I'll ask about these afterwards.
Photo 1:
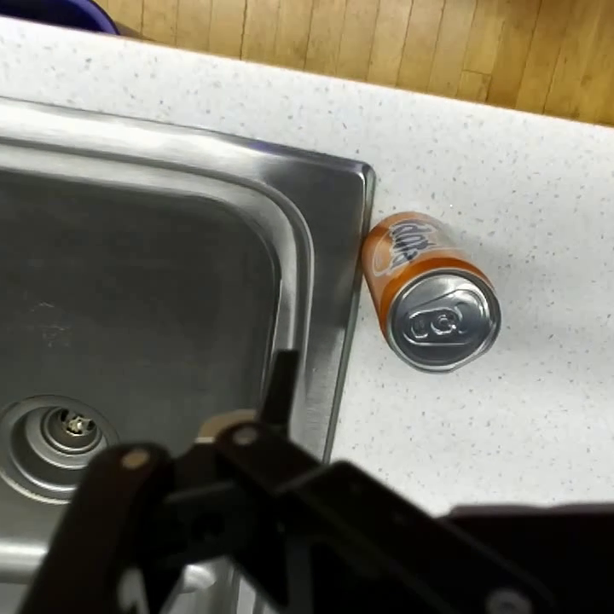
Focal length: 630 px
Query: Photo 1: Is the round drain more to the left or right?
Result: left
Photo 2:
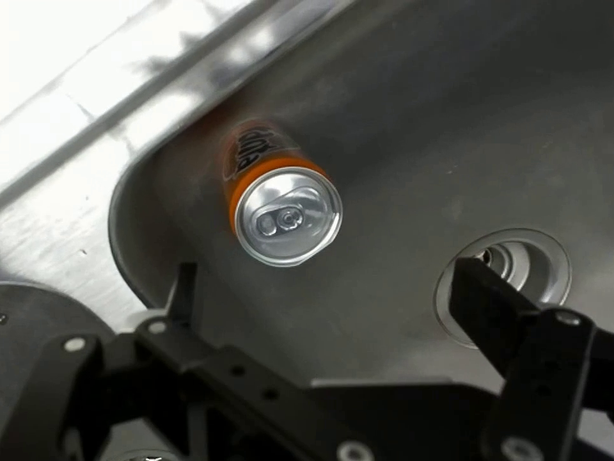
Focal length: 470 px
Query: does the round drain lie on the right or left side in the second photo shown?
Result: right
